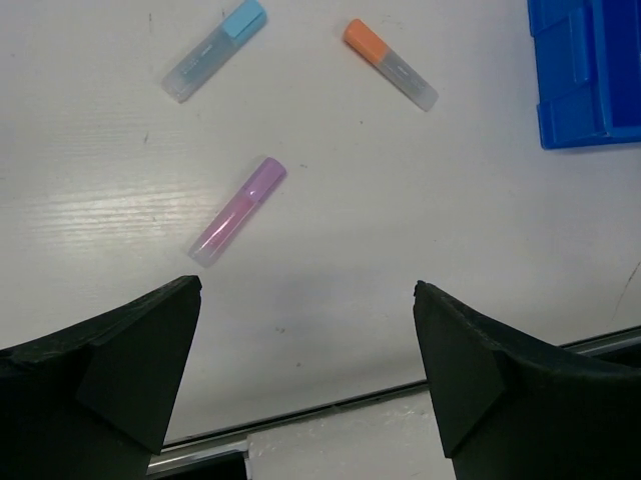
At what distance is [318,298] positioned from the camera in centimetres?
39.1

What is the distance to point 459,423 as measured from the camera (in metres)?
0.099

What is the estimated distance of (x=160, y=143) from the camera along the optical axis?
0.344m

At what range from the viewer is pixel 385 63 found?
392 mm

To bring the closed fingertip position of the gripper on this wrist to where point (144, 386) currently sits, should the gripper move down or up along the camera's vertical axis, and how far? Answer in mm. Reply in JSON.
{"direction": "down", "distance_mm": 22}

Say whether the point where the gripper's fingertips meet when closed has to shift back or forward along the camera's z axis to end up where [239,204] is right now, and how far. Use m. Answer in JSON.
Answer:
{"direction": "forward", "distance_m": 0.206}

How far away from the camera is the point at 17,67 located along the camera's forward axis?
0.311 meters

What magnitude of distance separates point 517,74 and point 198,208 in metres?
0.393

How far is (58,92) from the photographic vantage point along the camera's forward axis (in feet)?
1.049

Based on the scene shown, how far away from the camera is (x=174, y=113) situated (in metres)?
0.347

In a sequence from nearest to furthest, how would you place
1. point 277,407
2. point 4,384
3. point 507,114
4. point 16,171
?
point 4,384 < point 16,171 < point 277,407 < point 507,114

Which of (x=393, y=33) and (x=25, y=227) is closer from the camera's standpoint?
(x=25, y=227)

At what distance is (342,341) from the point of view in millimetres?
399

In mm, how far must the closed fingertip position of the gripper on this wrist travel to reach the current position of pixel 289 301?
237

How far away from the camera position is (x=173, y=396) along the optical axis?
0.412ft

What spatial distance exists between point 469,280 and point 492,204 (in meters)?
0.092

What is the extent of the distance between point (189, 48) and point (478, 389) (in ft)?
1.208

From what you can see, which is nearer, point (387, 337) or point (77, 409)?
point (77, 409)

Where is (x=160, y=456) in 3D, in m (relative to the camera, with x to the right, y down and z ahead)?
(-0.142, 0.190, 0.347)

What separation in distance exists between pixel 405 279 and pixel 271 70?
0.816ft

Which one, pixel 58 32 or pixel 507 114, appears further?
pixel 507 114

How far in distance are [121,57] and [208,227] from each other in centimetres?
16.2

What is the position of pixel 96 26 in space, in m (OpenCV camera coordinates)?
(-0.188, -0.183, 0.327)

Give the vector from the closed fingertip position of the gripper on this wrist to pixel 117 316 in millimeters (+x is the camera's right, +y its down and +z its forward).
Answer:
(-46, 2, -49)

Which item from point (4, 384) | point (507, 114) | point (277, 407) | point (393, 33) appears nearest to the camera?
point (4, 384)

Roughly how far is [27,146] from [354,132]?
0.936 feet

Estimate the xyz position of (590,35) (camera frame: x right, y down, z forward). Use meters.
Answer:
(0.272, -0.210, 0.393)
